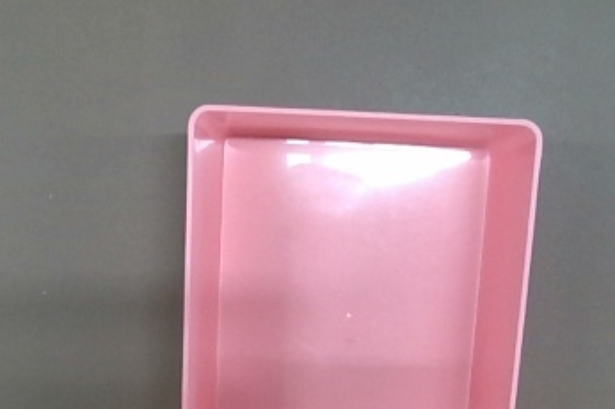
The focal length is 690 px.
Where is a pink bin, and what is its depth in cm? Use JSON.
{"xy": [358, 242], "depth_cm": 57.5}
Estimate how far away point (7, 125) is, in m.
0.568
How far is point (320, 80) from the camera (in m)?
0.554
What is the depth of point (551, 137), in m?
0.555
